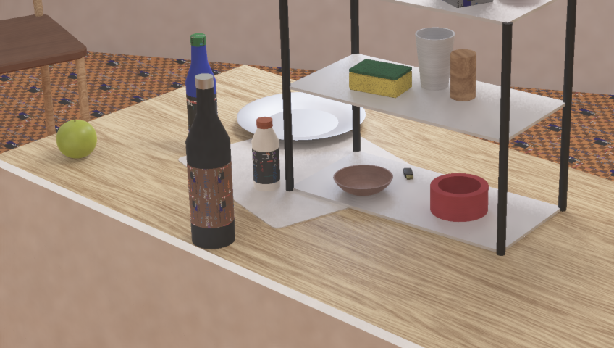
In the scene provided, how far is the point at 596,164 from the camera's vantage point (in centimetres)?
476.1

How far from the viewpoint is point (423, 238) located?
8.457 ft

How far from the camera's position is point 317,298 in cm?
239.5

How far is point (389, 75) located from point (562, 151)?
0.331m

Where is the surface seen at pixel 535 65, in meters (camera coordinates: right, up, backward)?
(0.819, 0.388, -5.353)

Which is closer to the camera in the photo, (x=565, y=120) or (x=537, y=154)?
(x=565, y=120)

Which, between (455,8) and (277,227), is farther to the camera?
(277,227)

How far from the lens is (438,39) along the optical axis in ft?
8.522

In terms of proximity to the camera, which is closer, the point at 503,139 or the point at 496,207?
the point at 503,139

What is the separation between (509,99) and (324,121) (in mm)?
729

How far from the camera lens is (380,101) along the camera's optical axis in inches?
102.56

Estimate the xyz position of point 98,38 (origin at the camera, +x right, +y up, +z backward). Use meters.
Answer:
(-0.819, 0.532, -5.853)

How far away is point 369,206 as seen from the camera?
8.808ft

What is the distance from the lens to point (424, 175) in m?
2.800

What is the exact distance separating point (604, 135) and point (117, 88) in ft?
5.840

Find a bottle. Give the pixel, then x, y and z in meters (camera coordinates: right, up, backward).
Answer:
[209,172], at (-0.163, 0.002, -2.506)

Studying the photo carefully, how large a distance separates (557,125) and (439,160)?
2269mm

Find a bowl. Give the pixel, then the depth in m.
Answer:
(363,179), 2.777 m

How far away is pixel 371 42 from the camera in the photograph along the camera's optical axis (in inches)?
216.90
